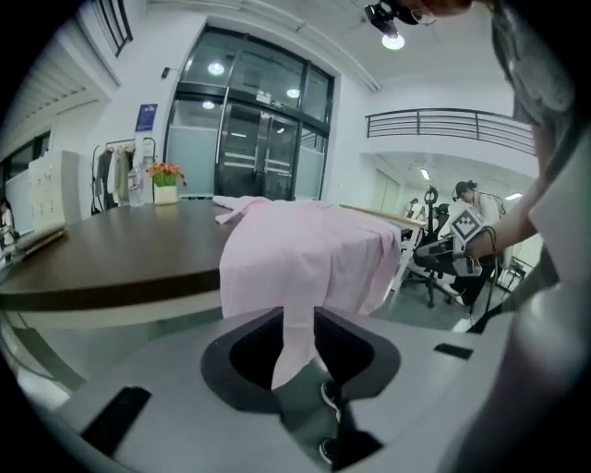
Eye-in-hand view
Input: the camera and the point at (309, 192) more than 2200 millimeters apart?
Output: Yes.
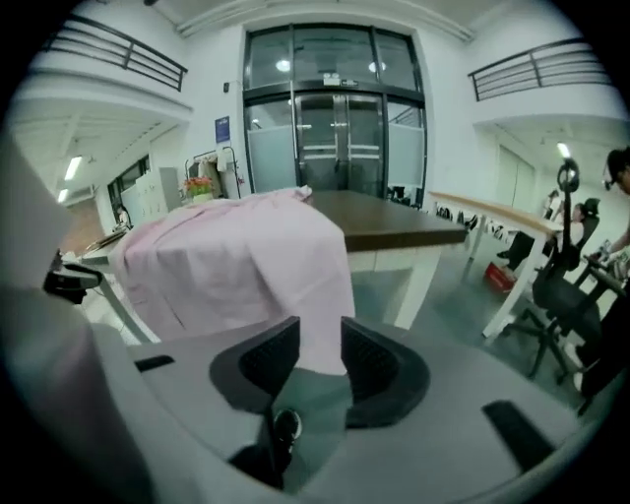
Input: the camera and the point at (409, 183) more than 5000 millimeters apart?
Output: No.
